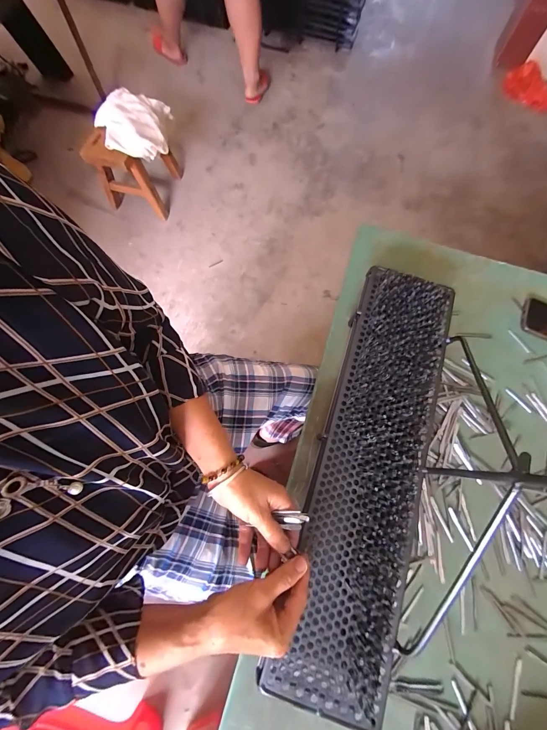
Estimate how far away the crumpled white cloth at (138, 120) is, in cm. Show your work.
Opposite edges: (93, 123), (169, 148)
Real size ≈ 31.4 cm
Apparent size = sqrt((169 - 93)^2 + (148 - 123)^2) = 80 px
Focal length ≈ 300 px
Distance from the camera = focal length * real size / apparent size = 300 * 31.4 / 80 = 117.8 cm
